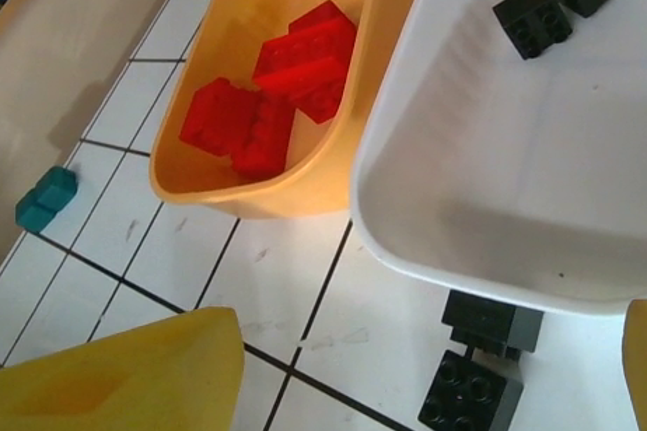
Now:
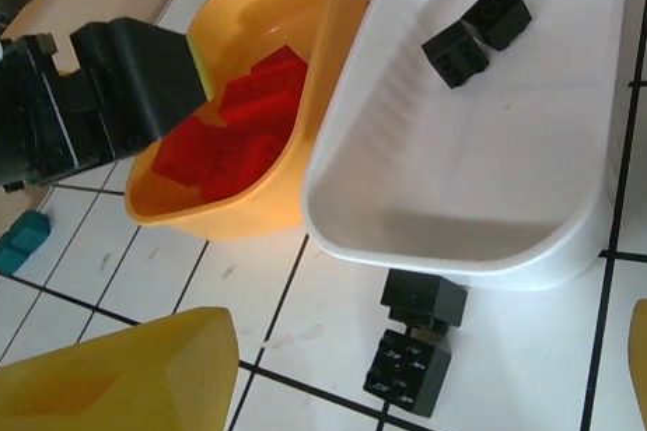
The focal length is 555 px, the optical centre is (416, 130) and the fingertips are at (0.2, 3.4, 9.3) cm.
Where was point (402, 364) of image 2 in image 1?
[466, 397]
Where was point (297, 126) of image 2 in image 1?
[345, 101]
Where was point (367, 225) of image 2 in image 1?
[424, 221]
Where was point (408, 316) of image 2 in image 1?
[475, 340]
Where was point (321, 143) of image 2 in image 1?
[373, 123]
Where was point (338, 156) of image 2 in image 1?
[393, 139]
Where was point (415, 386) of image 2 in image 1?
[482, 428]
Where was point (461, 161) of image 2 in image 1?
[537, 150]
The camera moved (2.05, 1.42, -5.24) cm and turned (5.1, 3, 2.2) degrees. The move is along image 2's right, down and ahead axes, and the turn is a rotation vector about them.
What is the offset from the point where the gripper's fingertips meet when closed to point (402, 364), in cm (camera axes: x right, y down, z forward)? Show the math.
In image 1: (466, 397)
Lens distortion: small
Corrected for the turn = (466, 397) rotated by (-5.1, -3, -2.2) degrees = (450, 458)
Parallax in y = 458 - 364 = 94 px
Pixels from centre = 458 - 130 = 328 px
Depth = (focal length × move down - pixels from centre × move ahead) / parallax = (555 × 1.42 - 328 × (-5.24)) / 94 = (788.1 - (-1718.72)) / 94 = 2506.82 / 94 = 26.7 cm
Right of the camera = (x - centre x) × depth / focal length = (402 - 416) × 26.7 / 555 = -0.7 cm
Down from the camera = (y - centre y) × depth / focal length = (364 - 130) × 26.7 / 555 = 11.3 cm
From the fingertips = (right, down, depth) - fingertips = (-0.7, 11.3, 26.7) - (0.2, 3.4, 9.3) = (-0.9, 7.9, 17.4) cm
Between the fingers? no
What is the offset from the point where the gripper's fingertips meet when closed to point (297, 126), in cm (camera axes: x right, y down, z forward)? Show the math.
In image 1: (345, 101)
Lens distortion: small
Corrected for the turn = (345, 101) rotated by (-5.1, -3, -2.2) degrees = (315, 154)
Parallax in y = 154 - 126 = 28 px
Pixels from centre = 154 - 130 = 24 px
Depth = (focal length × move down - pixels from centre × move ahead) / parallax = (555 × 1.42 - 24 × (-5.24)) / 28 = (788.1 - (-125.76)) / 28 = 913.86 / 28 = 32.6 cm
Right of the camera = (x - centre x) × depth / focal length = (297 - 416) × 32.6 / 555 = -7.0 cm
Down from the camera = (y - centre y) × depth / focal length = (126 - 130) × 32.6 / 555 = -0.2 cm
From the fingertips = (right, down, depth) - fingertips = (-7.0, -0.2, 32.6) - (0.2, 3.4, 9.3) = (-7.2, -3.6, 23.3) cm
Between the fingers? no
